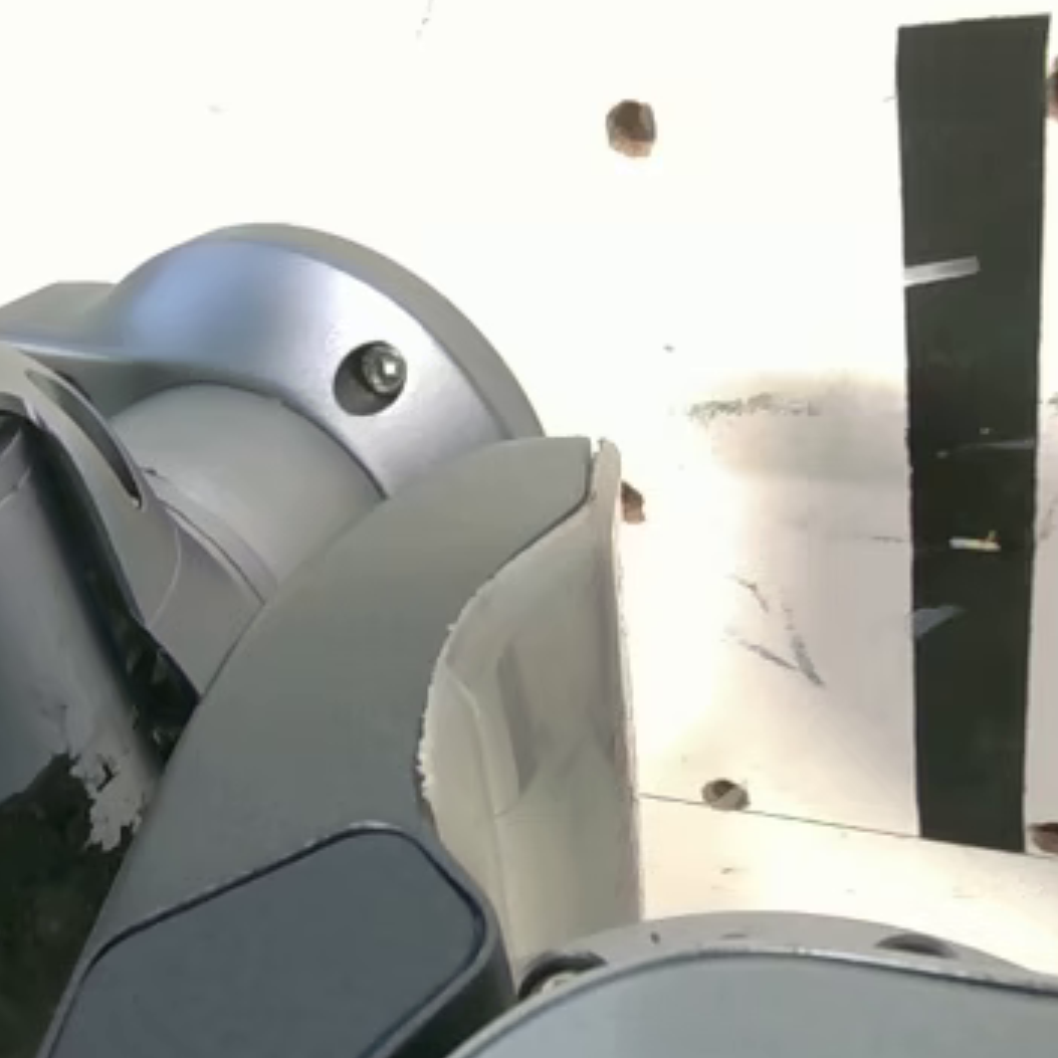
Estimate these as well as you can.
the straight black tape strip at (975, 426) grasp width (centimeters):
2
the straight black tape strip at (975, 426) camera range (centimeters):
19
